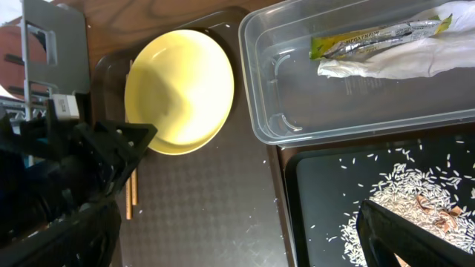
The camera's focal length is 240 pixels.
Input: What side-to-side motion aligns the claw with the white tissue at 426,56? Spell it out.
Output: right eight inches
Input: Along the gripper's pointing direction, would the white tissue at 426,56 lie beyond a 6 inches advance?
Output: yes
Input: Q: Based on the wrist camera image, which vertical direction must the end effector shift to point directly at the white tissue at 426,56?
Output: up
